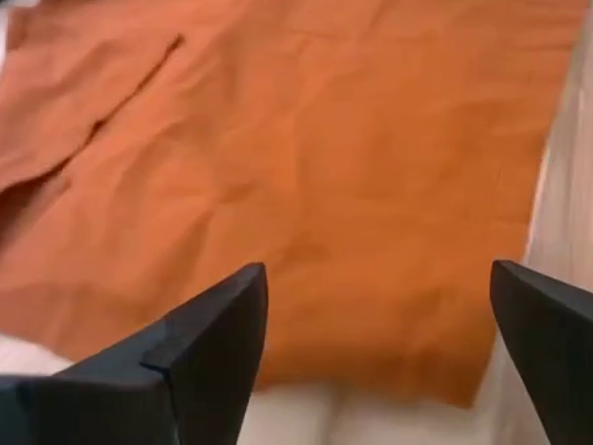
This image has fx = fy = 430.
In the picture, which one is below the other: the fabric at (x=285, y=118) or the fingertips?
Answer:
The fingertips
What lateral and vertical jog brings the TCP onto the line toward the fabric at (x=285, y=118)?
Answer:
Left by 3.7 centimeters; up by 2.5 centimeters
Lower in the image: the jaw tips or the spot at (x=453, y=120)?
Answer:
The jaw tips
